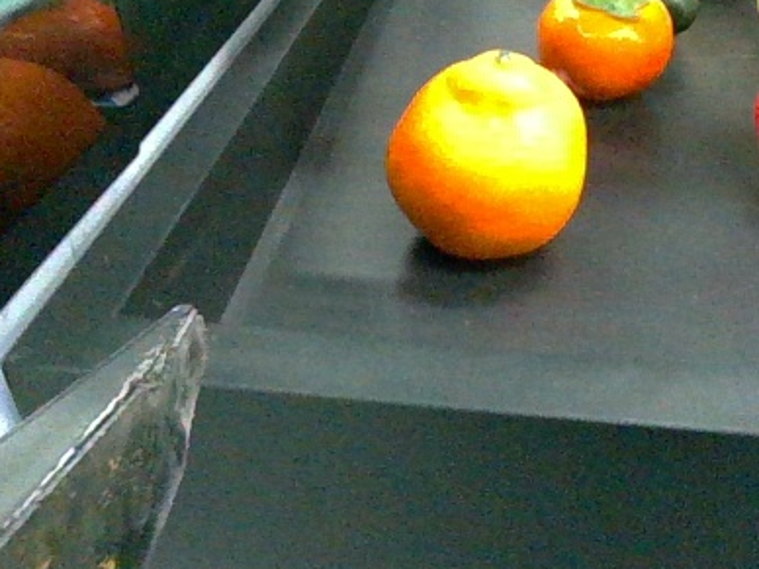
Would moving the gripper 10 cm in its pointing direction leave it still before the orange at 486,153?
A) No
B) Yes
B
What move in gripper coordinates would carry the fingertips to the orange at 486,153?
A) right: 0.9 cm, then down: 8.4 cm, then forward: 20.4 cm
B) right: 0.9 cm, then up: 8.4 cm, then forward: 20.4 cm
A
